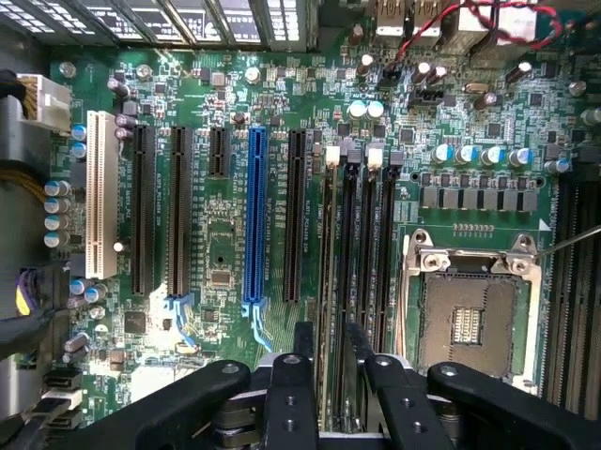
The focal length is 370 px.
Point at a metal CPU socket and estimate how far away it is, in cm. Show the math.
Location: (470, 313)
Opposite edges: (418, 304), (539, 312)
Size in pixels = √((539 − 418)² + (312 − 304)²) = 121 px
Physical size ≈ 6.6 cm
Distance = focal length × physical size / size in pixels = 370 × 6.6 / 121 = 20.2 cm
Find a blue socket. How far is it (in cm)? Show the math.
Location: (253, 217)
Opposite edges: (253, 303), (259, 127)
Size in pixels = √((259 − 253)² + (303 − 127)²) = 176 px
Physical size ≈ 9.1 cm
Distance = focal length × physical size / size in pixels = 370 × 9.1 / 176 = 19.1 cm
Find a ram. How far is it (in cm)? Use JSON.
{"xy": [329, 272], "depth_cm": 19.7}
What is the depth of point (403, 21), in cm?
17.6
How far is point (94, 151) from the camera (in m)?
0.183
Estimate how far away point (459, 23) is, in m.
0.165
